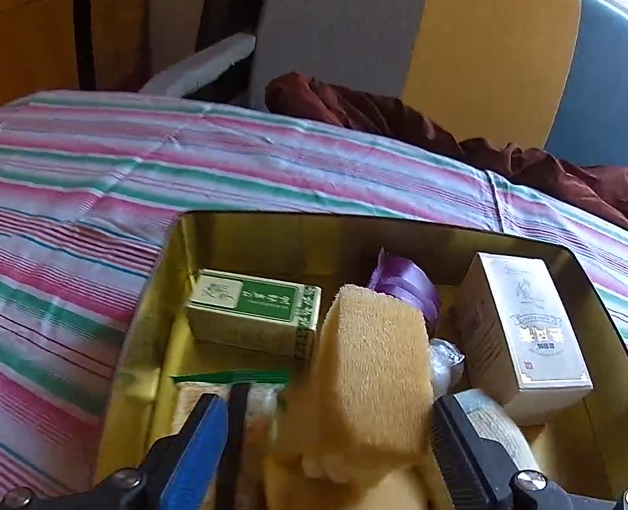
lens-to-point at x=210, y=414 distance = 0.099 metres
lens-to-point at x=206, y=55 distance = 0.706 metres
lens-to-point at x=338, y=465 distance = 0.113 metres
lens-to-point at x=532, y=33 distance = 0.710 metres
